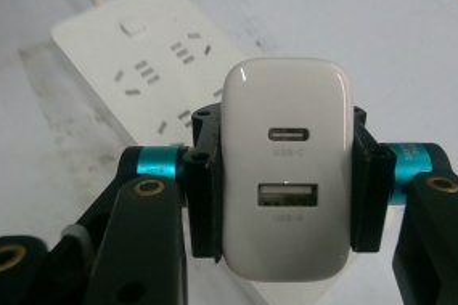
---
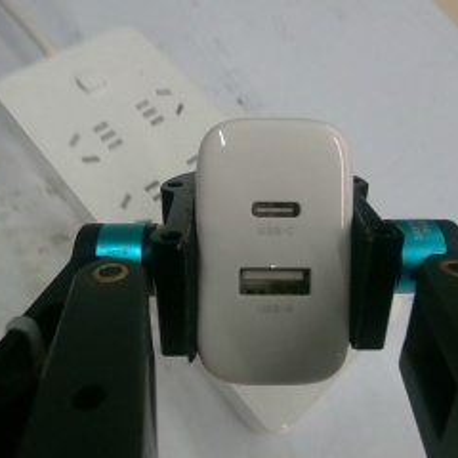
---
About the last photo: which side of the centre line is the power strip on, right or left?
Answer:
Left
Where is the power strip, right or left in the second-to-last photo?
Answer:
Left
